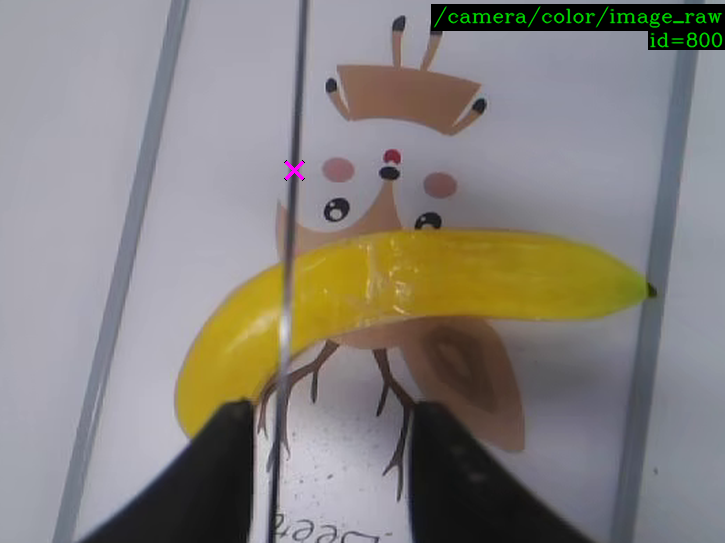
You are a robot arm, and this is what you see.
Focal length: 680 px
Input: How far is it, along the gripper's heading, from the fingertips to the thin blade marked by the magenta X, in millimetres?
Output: ~186 mm.
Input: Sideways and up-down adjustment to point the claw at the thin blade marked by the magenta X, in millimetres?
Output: 13 mm left and 12 mm up.
